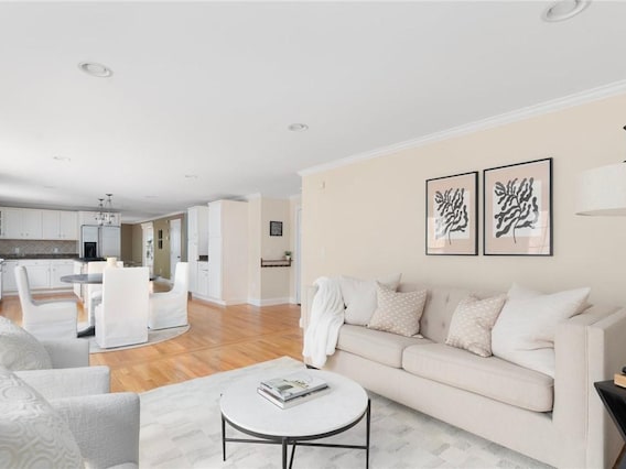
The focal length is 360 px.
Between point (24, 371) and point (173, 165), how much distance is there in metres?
3.69

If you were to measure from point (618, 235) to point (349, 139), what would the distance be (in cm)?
233

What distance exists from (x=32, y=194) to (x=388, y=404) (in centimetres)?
802

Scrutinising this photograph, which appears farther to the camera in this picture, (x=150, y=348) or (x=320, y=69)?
(x=150, y=348)

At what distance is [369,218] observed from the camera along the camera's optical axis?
14.1ft

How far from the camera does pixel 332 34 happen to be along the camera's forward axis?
1.93 m

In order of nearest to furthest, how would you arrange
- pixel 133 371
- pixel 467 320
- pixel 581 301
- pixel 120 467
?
pixel 120 467
pixel 581 301
pixel 467 320
pixel 133 371

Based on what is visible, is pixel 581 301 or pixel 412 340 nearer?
pixel 581 301

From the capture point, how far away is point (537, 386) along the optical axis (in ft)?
6.60

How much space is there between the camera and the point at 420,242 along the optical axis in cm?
380

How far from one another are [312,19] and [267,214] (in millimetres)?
5775

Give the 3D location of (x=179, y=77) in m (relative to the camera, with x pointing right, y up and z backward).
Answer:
(-0.89, 1.04, -2.38)

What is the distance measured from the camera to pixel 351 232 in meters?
4.54

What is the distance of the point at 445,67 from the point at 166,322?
4807 millimetres

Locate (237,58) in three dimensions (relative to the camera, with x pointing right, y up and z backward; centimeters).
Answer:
(-45, 105, -215)

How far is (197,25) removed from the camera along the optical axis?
1823 millimetres

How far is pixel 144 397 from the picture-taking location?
286 centimetres

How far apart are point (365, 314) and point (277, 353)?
1.39 meters

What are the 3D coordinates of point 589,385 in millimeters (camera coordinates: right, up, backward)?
(1360, -748, -1848)

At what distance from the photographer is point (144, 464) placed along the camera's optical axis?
2.00m

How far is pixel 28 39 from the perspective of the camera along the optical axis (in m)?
1.88

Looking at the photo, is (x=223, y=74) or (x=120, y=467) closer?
(x=120, y=467)

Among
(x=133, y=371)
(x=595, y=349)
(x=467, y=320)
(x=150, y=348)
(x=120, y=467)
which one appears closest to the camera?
(x=120, y=467)
